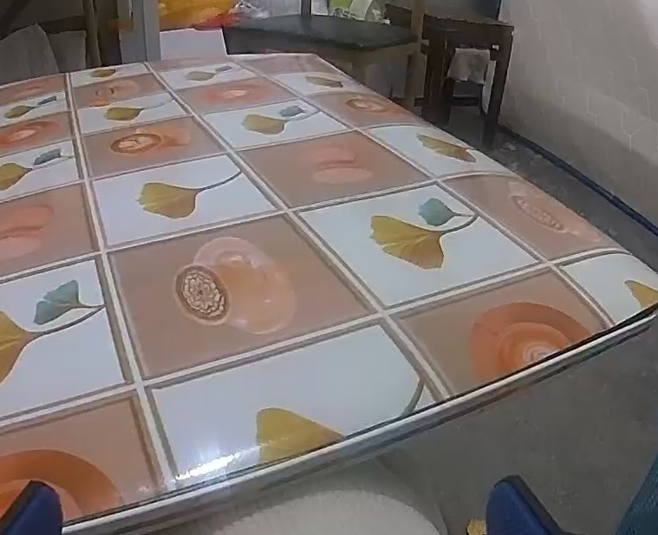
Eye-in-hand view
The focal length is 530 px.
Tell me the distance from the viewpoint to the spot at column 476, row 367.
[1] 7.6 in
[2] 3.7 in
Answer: 1
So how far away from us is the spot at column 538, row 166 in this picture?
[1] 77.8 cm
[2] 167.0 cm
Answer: 2
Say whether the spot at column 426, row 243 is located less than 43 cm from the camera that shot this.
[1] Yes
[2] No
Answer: 1
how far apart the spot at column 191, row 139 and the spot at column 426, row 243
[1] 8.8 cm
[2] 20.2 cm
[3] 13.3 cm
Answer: 2
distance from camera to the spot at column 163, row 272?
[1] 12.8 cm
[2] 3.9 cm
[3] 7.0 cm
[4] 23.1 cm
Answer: 4
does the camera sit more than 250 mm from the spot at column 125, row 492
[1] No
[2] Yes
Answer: 1
